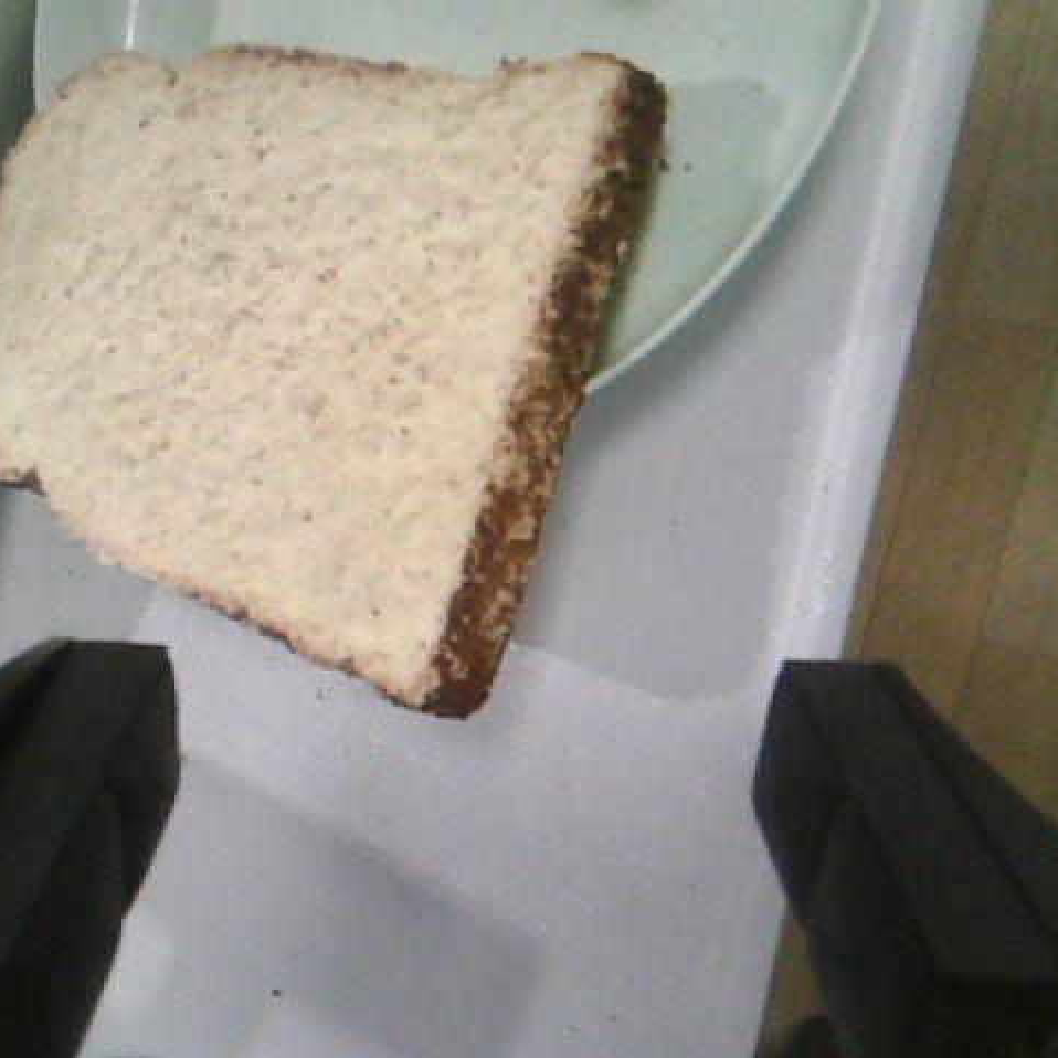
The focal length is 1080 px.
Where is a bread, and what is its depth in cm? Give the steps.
Pixel: (286, 299)
Opposite edges: (196, 594), (358, 59)
Apparent span = √((358 - 196)² + (594 - 59)²) = 559 px
Actual span ≈ 10.5 cm
Distance = focal length · actual span / apparent span = 1080 · 10.5 / 559 = 20.3 cm
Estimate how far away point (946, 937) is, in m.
0.074
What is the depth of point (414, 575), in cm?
17.9
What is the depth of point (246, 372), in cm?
20.5
